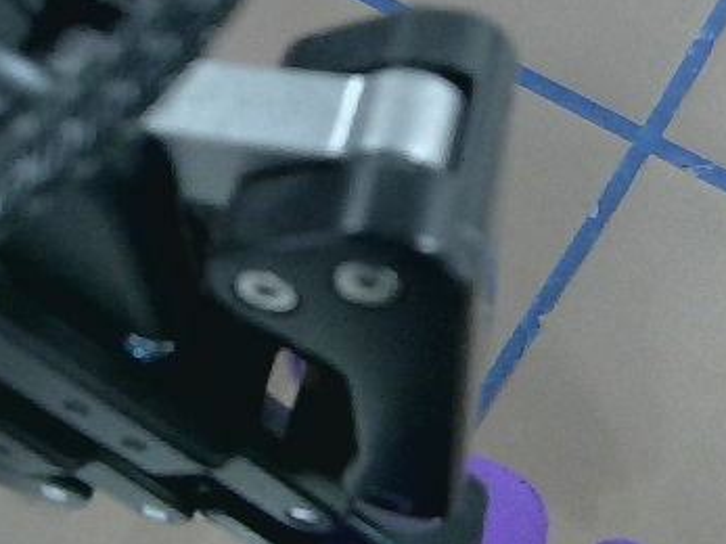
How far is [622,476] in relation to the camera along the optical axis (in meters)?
0.473

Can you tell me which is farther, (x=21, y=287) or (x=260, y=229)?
(x=21, y=287)

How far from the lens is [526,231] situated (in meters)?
0.497

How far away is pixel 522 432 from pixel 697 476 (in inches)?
3.14

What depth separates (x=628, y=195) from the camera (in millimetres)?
490

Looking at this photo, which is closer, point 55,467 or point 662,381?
point 55,467

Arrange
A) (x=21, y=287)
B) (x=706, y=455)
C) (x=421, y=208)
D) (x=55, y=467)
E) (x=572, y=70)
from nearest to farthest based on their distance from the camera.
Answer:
1. (x=421, y=208)
2. (x=21, y=287)
3. (x=55, y=467)
4. (x=706, y=455)
5. (x=572, y=70)

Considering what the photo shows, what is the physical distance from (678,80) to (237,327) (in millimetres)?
392

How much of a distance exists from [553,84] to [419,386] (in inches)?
15.71

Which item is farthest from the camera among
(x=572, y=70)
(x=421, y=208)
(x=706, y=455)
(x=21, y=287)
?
(x=572, y=70)

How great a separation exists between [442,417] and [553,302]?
0.359 m

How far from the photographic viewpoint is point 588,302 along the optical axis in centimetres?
48.6

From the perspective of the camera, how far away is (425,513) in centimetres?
17.8

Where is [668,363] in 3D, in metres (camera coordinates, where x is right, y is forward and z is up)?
(0.144, 0.476, -0.042)

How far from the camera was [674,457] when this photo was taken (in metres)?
0.470

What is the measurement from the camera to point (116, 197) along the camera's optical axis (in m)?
0.121

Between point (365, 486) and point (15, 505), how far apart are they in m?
0.411

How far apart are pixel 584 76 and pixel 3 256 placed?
0.414 meters

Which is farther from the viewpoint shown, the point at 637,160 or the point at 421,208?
the point at 637,160

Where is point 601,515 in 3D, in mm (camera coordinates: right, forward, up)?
(110, 472, -113)

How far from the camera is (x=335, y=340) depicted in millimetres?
127

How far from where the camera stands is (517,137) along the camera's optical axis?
0.504 metres

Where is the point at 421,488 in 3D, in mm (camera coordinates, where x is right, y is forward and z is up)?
(10, 167, -36)
